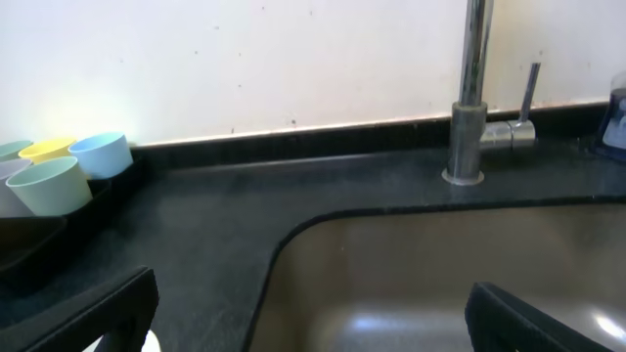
Input: how far from the faucet are the gripper tips right now
Answer in mm. Tell me briefly.
Output: I'd put it at 344 mm.
Input: how much further forward from the jaw tips to the green cup near (x=49, y=186)
Answer in mm. Tell me briefly.
Output: The green cup near (x=49, y=186) is 257 mm ahead.
Input: The green cup near (x=49, y=186) is to the right of the end effector, true?
Output: Nope
